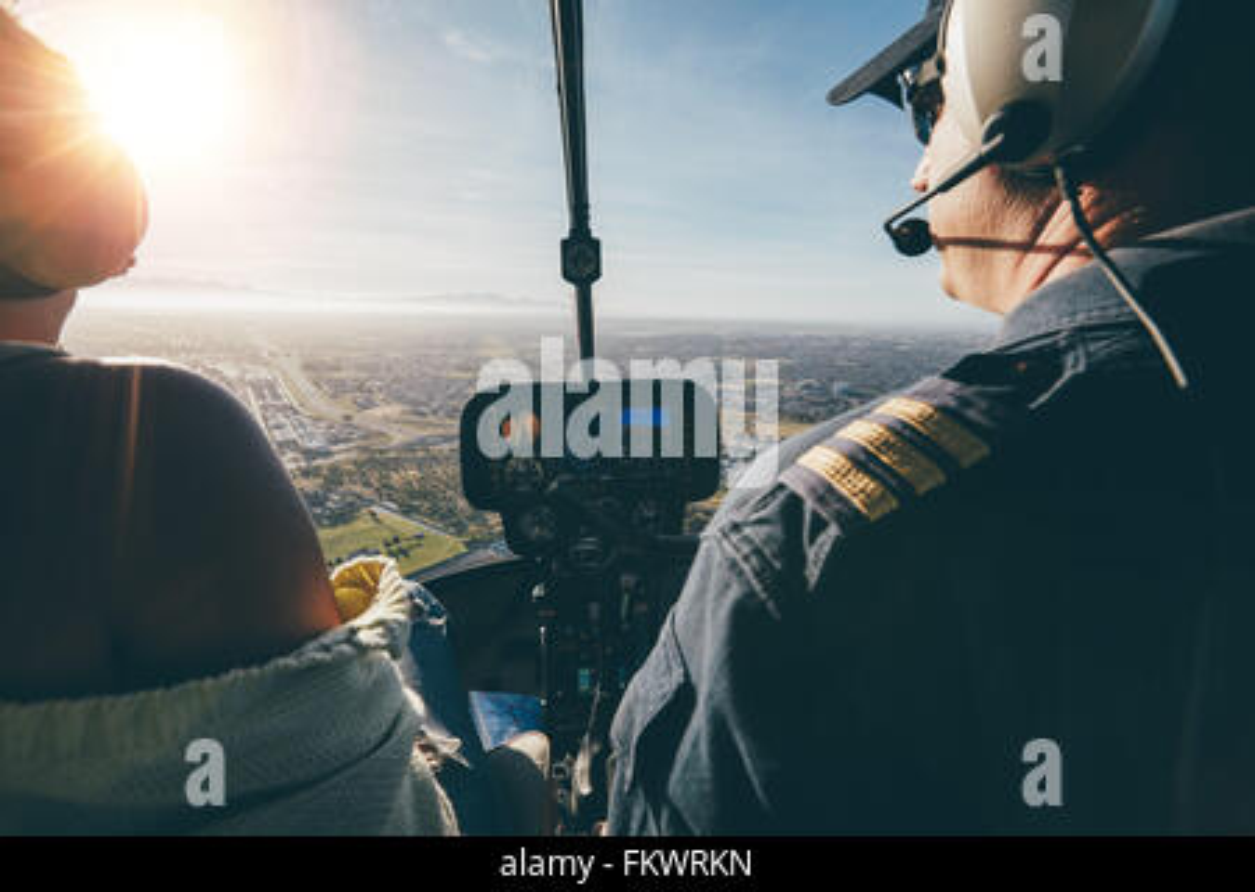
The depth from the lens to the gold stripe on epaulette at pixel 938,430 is 364 millimeters.
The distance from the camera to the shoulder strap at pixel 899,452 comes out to 363 millimeters.
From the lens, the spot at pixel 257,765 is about 427 millimeters away.
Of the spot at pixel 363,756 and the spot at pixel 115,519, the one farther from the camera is the spot at pixel 363,756.
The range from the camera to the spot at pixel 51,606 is 396 millimeters.
